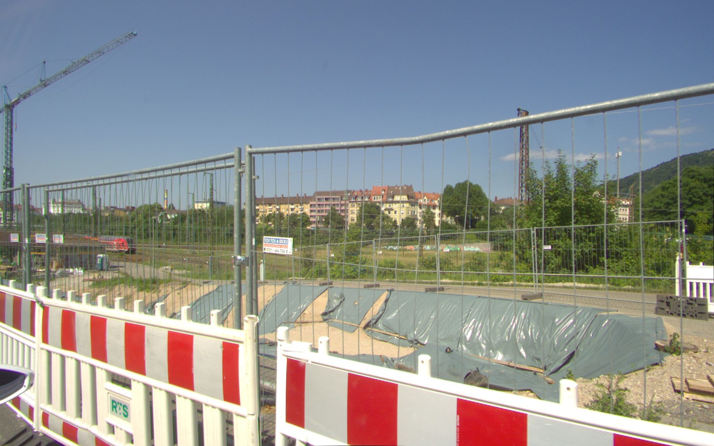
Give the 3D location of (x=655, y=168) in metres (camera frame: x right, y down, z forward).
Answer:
(1.04, -0.21, 1.27)

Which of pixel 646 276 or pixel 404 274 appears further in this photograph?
pixel 404 274

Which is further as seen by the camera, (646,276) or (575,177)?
(575,177)

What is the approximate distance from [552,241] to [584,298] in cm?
622

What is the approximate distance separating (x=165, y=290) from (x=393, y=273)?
16.2 m

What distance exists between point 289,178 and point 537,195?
16.4m

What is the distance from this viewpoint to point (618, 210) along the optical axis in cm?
1514

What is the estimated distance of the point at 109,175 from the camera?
310cm

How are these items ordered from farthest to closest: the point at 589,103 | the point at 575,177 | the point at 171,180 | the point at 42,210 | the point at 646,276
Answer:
the point at 575,177 > the point at 646,276 > the point at 42,210 > the point at 171,180 > the point at 589,103

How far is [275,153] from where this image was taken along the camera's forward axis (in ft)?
6.83

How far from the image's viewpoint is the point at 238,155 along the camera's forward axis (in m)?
2.24

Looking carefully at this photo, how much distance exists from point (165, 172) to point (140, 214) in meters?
0.59

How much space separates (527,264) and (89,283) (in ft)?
125

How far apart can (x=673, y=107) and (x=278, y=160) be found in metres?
1.76

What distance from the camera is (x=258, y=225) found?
2321 millimetres

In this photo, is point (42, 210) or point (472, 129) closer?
point (472, 129)

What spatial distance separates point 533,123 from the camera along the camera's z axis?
4.76ft

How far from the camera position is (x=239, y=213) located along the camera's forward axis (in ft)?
8.69

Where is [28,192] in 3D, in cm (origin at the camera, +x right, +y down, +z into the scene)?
(-358, -39, 397)

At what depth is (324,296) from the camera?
52.1 feet

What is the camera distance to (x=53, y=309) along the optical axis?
713 cm

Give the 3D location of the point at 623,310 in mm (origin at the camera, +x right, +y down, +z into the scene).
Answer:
(6206, 1823, 8533)

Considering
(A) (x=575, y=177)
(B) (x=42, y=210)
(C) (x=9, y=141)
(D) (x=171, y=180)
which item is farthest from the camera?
(C) (x=9, y=141)
